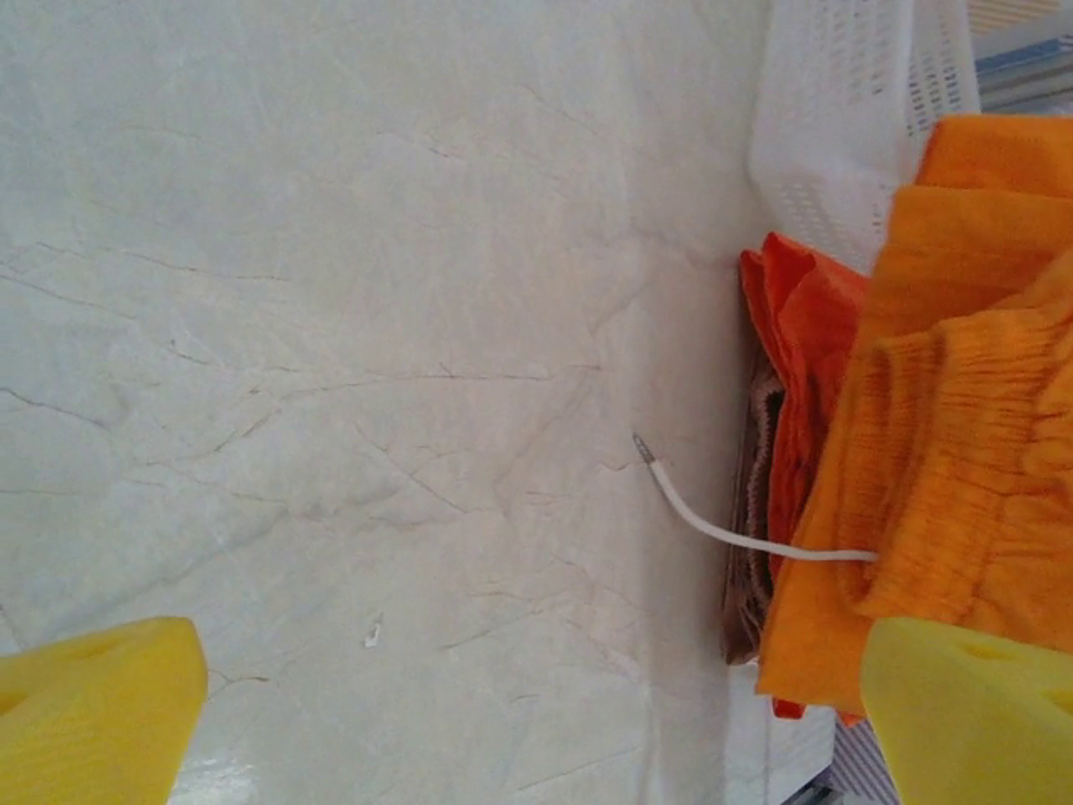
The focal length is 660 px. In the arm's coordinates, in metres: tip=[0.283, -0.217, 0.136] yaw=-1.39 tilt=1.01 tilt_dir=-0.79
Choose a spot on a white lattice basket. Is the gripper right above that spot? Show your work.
White lattice basket: at (839, 118)
Going straight down, the gripper lands at: (160, 562)
Gap right in the image ≈ 0.340 m
Gap up in the image ≈ 0.218 m
Image right, in the arm's axes = (cos(yaw), sin(yaw)) = (cos(-1.39), sin(-1.39)) = (0.180, -0.984)
Image up, in the arm's axes = (-sin(yaw), cos(yaw)) = (0.984, 0.180)
Move = gap right × image right + gap up × image up = 0.340 × (0.180, -0.984) + 0.218 × (0.984, 0.180) = (0.276, -0.295) m
New position = tip + move = (0.283, -0.217) + (0.276, -0.295) = (0.559, -0.512) m
Length of the move = √(0.276² + (-0.295)²) = 0.404 m
Lined up (within 0.02 m)? 0.404 ≥ 0.02, so no
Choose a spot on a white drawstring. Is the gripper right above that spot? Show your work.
White drawstring: at (740, 539)
Going straight down, the gripper lands at: (160, 562)
Gap right in the image ≈ 0.304 m
Gap up in the image ≈ -0.029 m, after correcting for the viewing angle (in raw pixels, the point is above the landing spot)
Image right, in the arm's axes = (cos(yaw), sin(yaw)) = (cos(-1.39), sin(-1.39)) = (0.180, -0.984)
Image up, in the arm's axes = (-sin(yaw), cos(yaw)) = (0.984, 0.180)
Move = gap right × image right + gap up × image up = 0.304 × (0.180, -0.984) + (-0.029) × (0.984, 0.180) = (0.026, -0.304) m
New position = tip + move = (0.283, -0.217) + (0.026, -0.304) = (0.309, -0.521) m
Length of the move = √(0.026² + (-0.304)²) = 0.305 m
Lined up (within 0.02 m)? 0.305 ≥ 0.02, so no
